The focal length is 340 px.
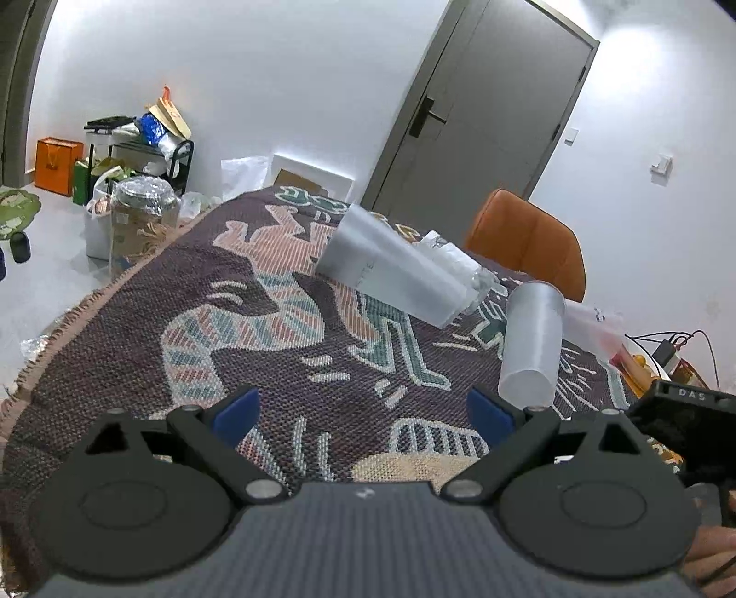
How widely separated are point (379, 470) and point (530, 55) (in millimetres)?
2043

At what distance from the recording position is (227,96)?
4.702 ft

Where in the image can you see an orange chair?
[529,239]

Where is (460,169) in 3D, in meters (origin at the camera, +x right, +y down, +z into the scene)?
(0.515, -0.746, 1.688)

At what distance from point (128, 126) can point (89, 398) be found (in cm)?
187.0

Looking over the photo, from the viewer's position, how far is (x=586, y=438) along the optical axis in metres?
0.072

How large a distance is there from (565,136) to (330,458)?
2.024m

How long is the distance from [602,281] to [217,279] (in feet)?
4.435

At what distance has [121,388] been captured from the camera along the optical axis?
16.2cm

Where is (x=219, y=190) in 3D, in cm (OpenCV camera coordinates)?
(-81.0, -65.3, 170.5)

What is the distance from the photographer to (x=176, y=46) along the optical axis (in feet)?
4.031

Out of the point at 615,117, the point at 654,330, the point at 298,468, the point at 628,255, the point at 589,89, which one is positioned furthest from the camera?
the point at 589,89

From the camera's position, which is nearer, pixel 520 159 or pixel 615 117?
pixel 615 117

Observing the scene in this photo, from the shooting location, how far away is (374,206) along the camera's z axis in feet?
5.897

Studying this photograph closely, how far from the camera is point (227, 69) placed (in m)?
1.351

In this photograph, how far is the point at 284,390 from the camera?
0.217 meters

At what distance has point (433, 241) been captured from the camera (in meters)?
0.406

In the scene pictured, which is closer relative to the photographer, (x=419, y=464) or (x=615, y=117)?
(x=419, y=464)
